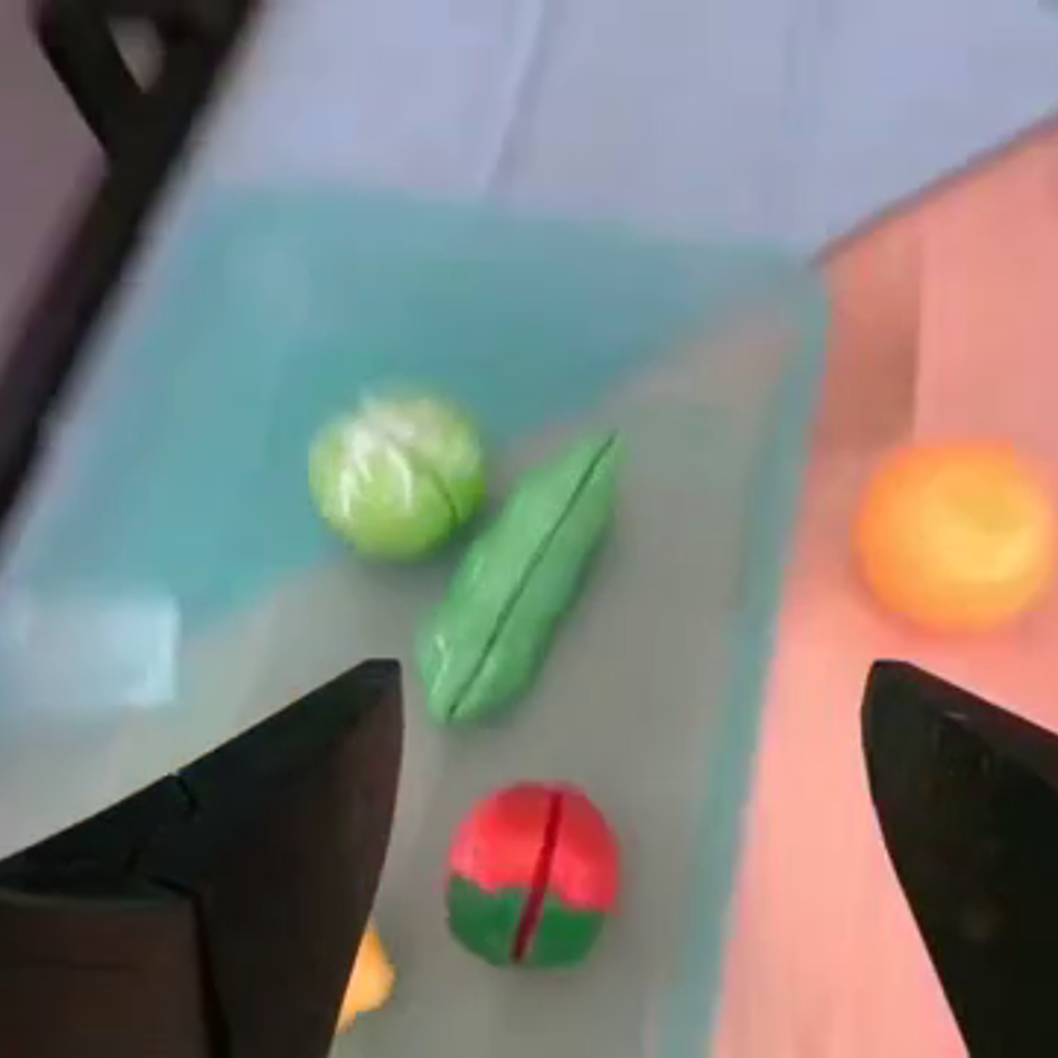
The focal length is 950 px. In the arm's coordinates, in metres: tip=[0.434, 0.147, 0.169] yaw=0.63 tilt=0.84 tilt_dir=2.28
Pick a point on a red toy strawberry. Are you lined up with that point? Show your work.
Red toy strawberry: pixel (533, 862)
Where the gripper would land, going straight down: (647, 901)
Error right in the image ≈ -0.026 m
Error up in the image ≈ 0.003 m
Image right, in the arm's axes = (cos(yaw), sin(yaw)) = (cos(0.63), sin(0.63)) = (0.808, 0.589)
Image up, in the arm's axes = (-sin(yaw), cos(yaw)) = (-0.589, 0.808)
Move = error right · image right + error up · image up = -0.026 · (0.808, 0.589) + 0.003 · (-0.589, 0.808) = (-0.023, -0.013) m
New position = tip + move = (0.434, 0.147) + (-0.023, -0.013) = (0.411, 0.134) m
Distance to move = √((-0.023)² + (-0.013)²) = 0.026 m
Lined up (within 0.02 m)? 0.026 ≥ 0.02, so no
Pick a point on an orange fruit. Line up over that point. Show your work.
Orange fruit: pixel (959, 527)
Where the gripper would land, going straight down: (647, 901)
Error right in the image ≈ 0.087 m
Error up in the image ≈ 0.087 m
Image right, in the arm's axes = (cos(yaw), sin(yaw)) = (cos(0.63), sin(0.63)) = (0.808, 0.589)
Image up, in the arm's axes = (-sin(yaw), cos(yaw)) = (-0.589, 0.808)
Move = error right · image right + error up · image up = 0.087 · (0.808, 0.589) + 0.087 · (-0.589, 0.808) = (0.019, 0.122) m
New position = tip + move = (0.434, 0.147) + (0.019, 0.122) = (0.453, 0.269) m
Distance to move = √(0.019² + 0.122²) = 0.123 m
Lined up before the move (within 0.02 m)? 0.123 ≥ 0.02, so no
